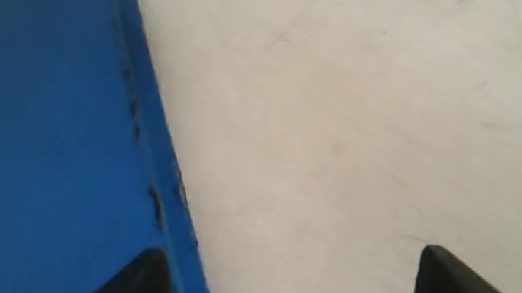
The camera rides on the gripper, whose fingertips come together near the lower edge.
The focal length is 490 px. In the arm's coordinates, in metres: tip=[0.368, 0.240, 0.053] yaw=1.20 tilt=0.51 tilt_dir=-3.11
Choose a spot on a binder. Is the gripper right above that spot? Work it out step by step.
Binder: pixel (54, 151)
Spot straight below the gripper: (322, 257)
Offset right in the picture ~ -0.100 m
Offset up in the picture ~ 0.037 m
Picture right, in the arm's axes = (cos(yaw), sin(yaw)) = (cos(1.20), sin(1.20)) = (0.362, 0.932)
Picture up, in the arm's axes = (-sin(yaw), cos(yaw)) = (-0.932, 0.362)
Move = offset right * picture right + offset up * picture up = -0.100 * (0.362, 0.932) + 0.037 * (-0.932, 0.362) = (-0.071, -0.080) m
Target = tip + move = (0.368, 0.240) + (-0.071, -0.080) = (0.297, 0.160) m
Distance to move = sqrt((-0.071)**2 + (-0.080)**2) = 0.107 m
Lined up (within 0.02 m)? 0.107 >= 0.02, so no
